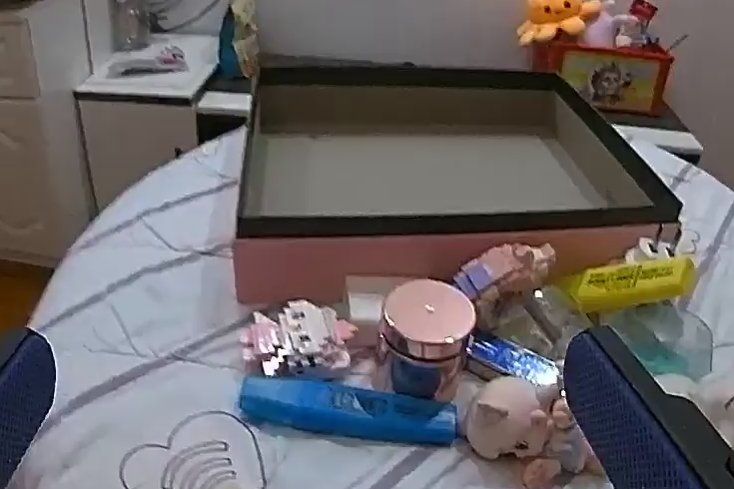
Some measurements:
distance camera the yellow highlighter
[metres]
0.302m
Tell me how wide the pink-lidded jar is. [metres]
0.039m
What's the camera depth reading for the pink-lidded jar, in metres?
0.272m
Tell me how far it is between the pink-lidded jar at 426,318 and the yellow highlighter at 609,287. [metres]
0.115m
